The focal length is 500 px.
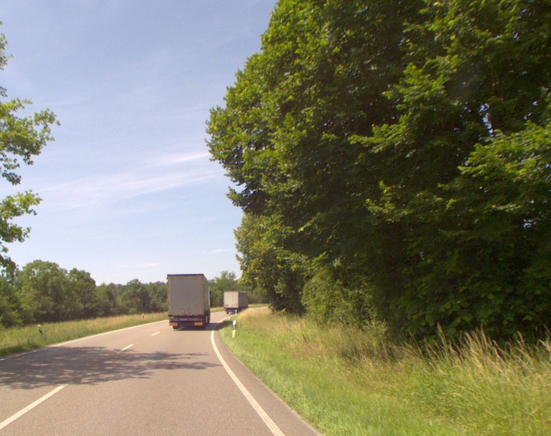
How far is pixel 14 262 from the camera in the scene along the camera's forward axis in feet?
59.4

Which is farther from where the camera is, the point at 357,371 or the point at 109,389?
the point at 357,371

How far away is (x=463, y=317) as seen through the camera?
10889 mm

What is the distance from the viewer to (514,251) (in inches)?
433

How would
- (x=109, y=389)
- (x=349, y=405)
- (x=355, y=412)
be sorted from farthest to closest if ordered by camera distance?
1. (x=109, y=389)
2. (x=349, y=405)
3. (x=355, y=412)

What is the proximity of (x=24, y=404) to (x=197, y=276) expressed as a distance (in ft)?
87.5

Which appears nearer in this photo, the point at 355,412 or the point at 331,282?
the point at 355,412

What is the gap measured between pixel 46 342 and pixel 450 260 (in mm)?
17476

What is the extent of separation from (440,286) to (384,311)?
10.2 ft

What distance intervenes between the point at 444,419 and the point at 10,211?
1628 centimetres

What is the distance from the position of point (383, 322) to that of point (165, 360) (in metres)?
7.54

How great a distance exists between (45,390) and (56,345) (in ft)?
44.2

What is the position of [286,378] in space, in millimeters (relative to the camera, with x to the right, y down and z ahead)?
(177, 3047, 9594)

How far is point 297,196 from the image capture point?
1235 centimetres

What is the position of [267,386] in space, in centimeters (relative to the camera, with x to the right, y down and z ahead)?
(-18, 327, 970)

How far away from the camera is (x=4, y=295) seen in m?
67.7

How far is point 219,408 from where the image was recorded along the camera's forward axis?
7334 millimetres

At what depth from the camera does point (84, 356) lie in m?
15.4

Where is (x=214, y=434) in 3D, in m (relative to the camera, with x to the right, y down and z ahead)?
(-0.73, 2.58, 5.75)

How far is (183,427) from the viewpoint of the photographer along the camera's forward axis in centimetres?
602

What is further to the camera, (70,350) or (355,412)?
(70,350)

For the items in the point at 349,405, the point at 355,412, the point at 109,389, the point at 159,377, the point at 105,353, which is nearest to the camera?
the point at 355,412

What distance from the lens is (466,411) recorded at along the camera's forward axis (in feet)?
23.6
